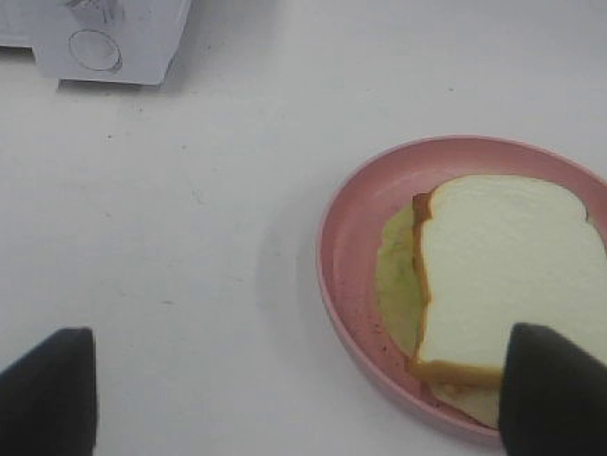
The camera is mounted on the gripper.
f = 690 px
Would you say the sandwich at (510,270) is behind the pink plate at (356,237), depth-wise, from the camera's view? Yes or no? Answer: No
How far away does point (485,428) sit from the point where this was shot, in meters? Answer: Roughly 0.352 m.
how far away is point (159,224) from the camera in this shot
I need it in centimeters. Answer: Point (159,224) sits about 45.7 cm away.
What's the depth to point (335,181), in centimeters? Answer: It's roughly 48.4 cm from the lens.
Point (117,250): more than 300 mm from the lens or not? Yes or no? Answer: Yes
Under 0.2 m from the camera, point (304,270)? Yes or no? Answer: No
